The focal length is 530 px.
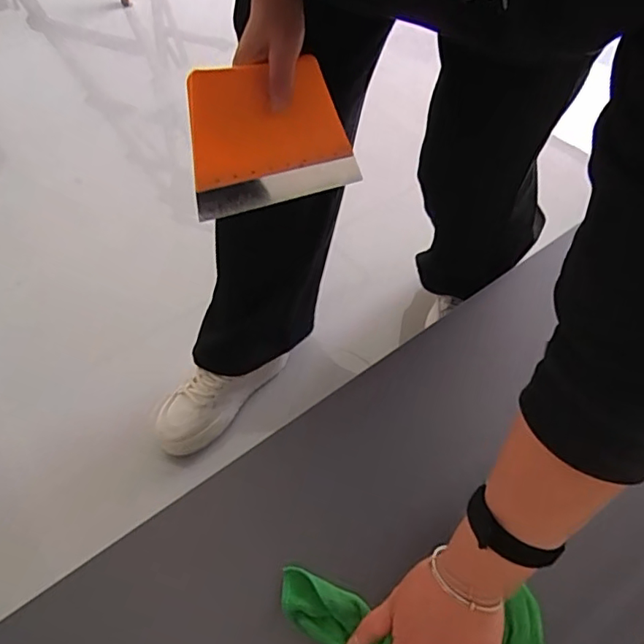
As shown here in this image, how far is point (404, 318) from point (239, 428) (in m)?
0.409

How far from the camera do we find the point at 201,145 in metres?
0.463

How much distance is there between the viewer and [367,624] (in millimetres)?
441

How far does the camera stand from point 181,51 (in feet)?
8.057

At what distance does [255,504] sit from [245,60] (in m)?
0.460

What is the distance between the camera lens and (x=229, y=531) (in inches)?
23.25

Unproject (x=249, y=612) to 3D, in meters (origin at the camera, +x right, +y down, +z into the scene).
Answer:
(-0.077, 0.306, 0.563)

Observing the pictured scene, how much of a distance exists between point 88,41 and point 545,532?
7.344ft

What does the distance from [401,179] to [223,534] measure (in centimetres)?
75.8

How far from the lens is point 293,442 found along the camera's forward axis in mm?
628

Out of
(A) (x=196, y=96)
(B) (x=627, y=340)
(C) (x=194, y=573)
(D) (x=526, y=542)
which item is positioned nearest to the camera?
(B) (x=627, y=340)

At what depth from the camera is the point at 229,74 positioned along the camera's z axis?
0.464 m

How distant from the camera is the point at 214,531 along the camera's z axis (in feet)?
1.921

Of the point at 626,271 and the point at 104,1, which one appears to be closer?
the point at 626,271

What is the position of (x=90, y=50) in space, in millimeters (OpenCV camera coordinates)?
(-851, -999, 1967)

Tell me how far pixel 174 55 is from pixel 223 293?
2100 mm

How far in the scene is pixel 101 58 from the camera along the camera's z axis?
6.547ft

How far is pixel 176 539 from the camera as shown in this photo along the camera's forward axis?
0.571 meters

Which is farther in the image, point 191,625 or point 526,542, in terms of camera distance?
point 191,625

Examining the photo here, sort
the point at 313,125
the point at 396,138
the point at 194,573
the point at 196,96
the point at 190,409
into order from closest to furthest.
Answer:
the point at 196,96 < the point at 313,125 < the point at 194,573 < the point at 190,409 < the point at 396,138

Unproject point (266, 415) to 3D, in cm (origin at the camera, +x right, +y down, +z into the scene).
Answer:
(-9.3, 15.5, 89.1)

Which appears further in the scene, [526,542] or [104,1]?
[104,1]

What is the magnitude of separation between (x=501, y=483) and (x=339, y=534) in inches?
11.48
